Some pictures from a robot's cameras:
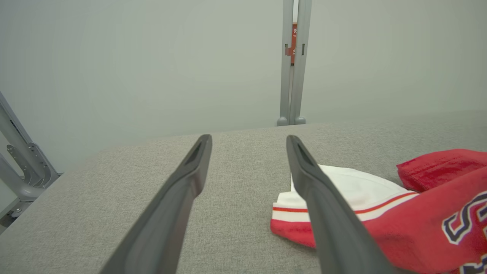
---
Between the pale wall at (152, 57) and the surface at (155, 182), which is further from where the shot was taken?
The pale wall at (152, 57)
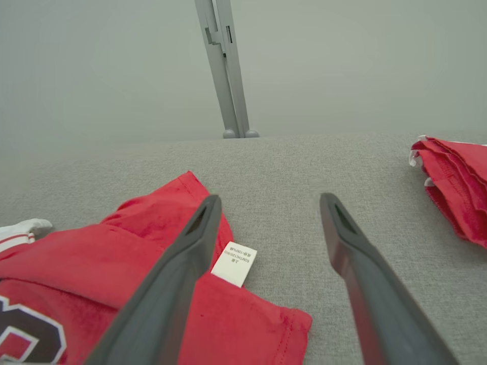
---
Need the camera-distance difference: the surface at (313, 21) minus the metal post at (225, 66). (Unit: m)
-0.109 m
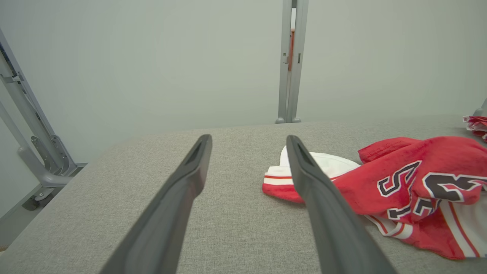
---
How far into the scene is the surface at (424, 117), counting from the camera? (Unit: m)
0.491 m
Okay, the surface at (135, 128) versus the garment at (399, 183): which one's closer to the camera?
The garment at (399, 183)
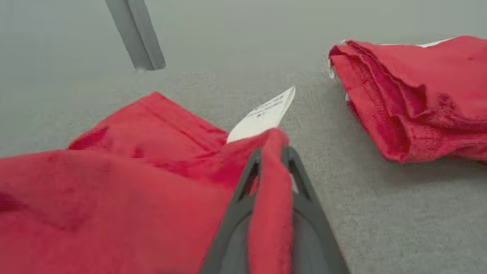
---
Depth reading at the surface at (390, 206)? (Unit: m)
0.175 m
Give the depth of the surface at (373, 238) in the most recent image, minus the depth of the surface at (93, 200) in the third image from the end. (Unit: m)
-0.170 m
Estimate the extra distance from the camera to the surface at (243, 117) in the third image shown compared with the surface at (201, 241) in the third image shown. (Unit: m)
0.577 m
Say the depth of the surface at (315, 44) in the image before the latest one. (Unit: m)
0.664 m
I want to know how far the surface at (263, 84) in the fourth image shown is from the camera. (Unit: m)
0.306 m
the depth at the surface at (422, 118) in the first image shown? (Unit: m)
0.411 m
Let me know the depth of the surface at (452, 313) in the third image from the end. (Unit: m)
0.162 m
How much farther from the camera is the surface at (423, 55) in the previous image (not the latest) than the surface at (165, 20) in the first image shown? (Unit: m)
0.150 m
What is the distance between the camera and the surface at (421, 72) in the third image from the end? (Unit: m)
0.544 m
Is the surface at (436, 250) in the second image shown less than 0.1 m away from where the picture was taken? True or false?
False
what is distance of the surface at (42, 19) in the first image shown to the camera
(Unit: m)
0.507 m
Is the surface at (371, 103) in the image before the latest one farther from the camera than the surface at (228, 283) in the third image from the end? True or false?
True
